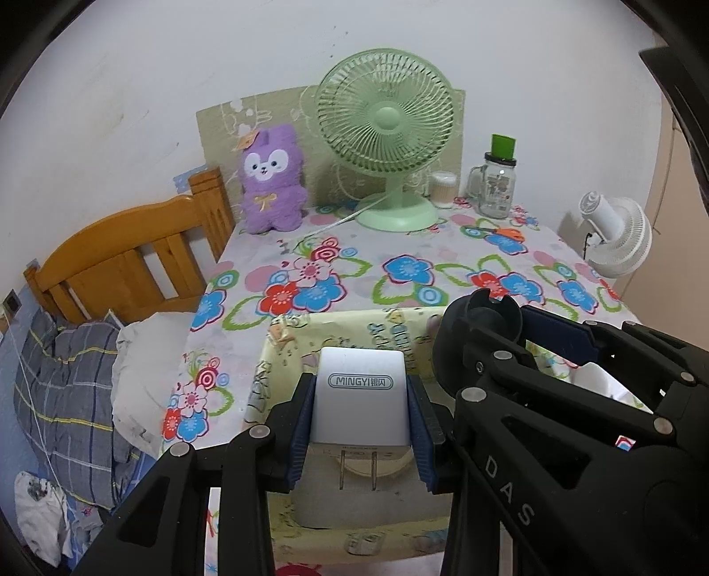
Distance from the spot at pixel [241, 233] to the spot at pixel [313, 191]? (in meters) approx 0.186 meters
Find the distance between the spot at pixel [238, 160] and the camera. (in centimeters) About 48.8 centimeters.
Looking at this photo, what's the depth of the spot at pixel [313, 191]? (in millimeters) About 573 millimeters.
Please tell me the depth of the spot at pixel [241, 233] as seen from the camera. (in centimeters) Somewhere near 52.7 centimeters.
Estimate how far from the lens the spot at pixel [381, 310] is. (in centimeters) Maybe 19.7 centimeters.
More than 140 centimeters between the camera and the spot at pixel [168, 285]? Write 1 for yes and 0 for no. 0
